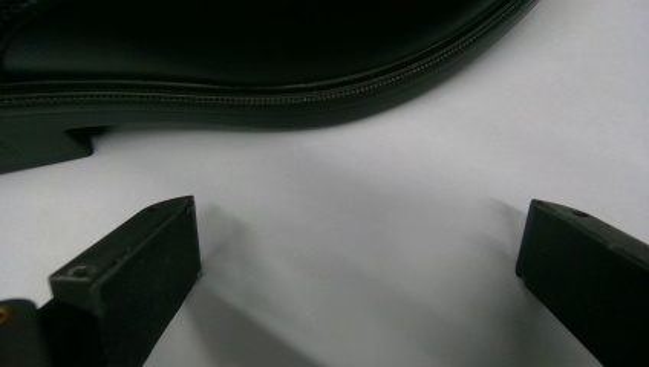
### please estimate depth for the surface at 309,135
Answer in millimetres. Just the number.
139

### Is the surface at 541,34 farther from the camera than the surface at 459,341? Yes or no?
yes

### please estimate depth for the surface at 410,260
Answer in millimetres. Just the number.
110

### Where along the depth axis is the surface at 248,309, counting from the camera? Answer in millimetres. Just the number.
103

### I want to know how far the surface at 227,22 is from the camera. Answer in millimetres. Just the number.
113

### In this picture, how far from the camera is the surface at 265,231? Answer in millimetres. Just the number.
117

